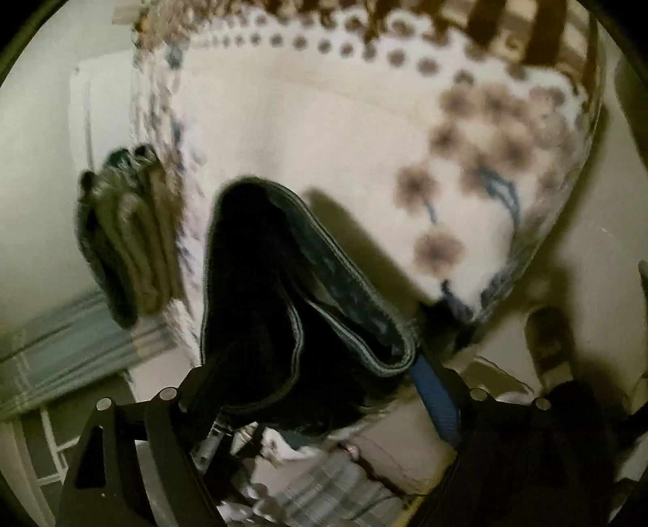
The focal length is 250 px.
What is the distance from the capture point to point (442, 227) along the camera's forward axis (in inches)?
4.51

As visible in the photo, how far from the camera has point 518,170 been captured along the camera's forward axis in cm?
7.7

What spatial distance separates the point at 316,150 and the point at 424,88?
0.079 m

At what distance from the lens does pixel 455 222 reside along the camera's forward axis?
0.357ft

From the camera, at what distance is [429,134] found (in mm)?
98

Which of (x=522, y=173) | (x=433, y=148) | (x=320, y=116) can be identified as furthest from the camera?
(x=320, y=116)

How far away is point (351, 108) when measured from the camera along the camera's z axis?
0.385 ft

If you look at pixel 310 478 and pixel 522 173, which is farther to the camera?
pixel 310 478

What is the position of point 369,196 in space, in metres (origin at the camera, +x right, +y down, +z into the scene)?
(0.027, -0.044, 0.136)

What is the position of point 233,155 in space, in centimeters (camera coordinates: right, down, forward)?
(-8.2, -11.0, 20.3)

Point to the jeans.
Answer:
[275, 292]

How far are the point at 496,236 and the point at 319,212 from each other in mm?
112

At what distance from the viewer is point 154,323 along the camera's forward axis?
5.599 feet

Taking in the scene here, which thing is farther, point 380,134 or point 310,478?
point 310,478

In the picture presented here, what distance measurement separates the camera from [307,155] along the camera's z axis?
15.2 cm

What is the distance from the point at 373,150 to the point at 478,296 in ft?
0.318

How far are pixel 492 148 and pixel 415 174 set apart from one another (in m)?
0.043

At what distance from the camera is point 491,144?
81 mm
